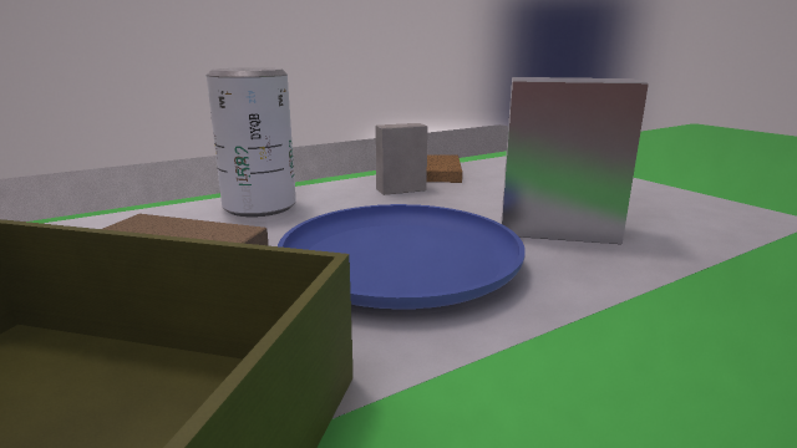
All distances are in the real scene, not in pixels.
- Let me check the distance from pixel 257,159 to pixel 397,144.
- about 13.9 centimeters
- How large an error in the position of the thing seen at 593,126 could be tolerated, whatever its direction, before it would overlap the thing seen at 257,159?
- about 18.6 centimeters
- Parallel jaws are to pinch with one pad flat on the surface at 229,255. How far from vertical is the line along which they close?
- about 90 degrees
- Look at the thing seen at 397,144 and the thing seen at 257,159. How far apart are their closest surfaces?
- about 8.6 centimeters
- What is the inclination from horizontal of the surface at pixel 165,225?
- about 0 degrees
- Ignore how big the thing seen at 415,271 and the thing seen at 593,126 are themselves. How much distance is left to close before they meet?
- about 1.3 centimeters
